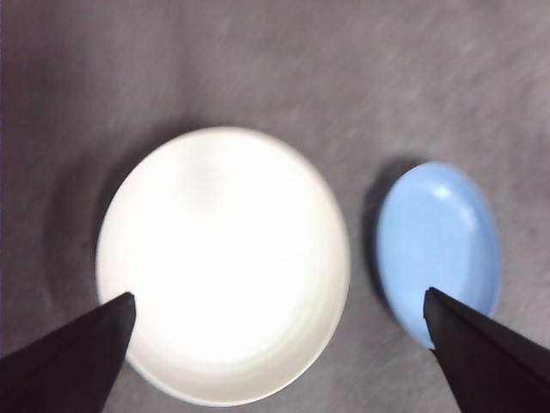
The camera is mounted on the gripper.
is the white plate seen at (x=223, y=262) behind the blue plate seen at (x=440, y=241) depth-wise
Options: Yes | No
No
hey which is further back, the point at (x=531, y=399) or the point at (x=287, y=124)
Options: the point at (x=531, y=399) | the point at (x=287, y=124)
the point at (x=287, y=124)
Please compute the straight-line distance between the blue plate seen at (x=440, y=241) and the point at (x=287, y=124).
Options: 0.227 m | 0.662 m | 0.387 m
0.227 m
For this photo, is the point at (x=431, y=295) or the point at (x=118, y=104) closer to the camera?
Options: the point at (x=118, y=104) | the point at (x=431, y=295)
the point at (x=431, y=295)
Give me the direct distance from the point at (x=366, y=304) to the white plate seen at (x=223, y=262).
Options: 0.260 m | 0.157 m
0.157 m
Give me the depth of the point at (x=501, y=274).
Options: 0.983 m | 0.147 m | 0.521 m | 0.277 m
0.521 m
